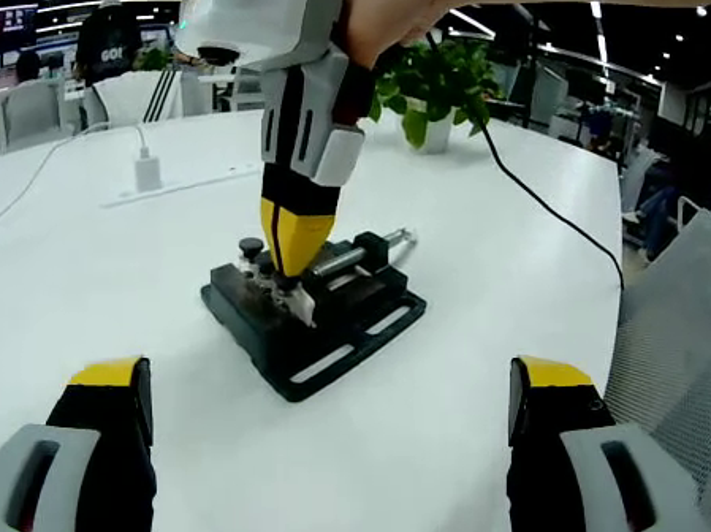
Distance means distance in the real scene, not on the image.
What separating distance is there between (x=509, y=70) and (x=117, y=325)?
95.10 inches

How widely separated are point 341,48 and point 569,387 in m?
0.166

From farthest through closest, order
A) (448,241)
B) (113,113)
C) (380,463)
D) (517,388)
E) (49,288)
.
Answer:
(113,113), (448,241), (49,288), (380,463), (517,388)

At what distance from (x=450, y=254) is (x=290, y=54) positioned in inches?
11.82

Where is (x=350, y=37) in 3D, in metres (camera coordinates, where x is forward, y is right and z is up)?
(0.130, 0.000, 0.106)

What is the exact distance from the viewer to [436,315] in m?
0.287

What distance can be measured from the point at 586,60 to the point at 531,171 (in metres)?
5.393

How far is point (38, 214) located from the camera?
0.322 metres

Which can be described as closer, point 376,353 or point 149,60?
point 376,353

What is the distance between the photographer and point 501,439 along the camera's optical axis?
7.30 inches

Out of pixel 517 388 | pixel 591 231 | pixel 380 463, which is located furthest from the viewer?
pixel 591 231

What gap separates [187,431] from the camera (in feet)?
0.541

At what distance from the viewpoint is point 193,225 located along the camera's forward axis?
364mm

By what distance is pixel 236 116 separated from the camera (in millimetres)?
991

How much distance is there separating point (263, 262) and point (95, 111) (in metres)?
0.996

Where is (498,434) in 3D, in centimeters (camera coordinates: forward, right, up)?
(18.9, 9.6, -11.4)

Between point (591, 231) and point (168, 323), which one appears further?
point (591, 231)

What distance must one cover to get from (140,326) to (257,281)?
0.109 metres

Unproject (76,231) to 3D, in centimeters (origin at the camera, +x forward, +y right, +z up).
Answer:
(30.8, -34.2, 2.9)

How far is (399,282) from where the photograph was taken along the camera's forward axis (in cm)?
28.4

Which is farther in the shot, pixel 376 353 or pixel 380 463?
pixel 376 353

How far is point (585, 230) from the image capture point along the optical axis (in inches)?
19.42

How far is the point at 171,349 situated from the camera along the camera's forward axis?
0.699 ft
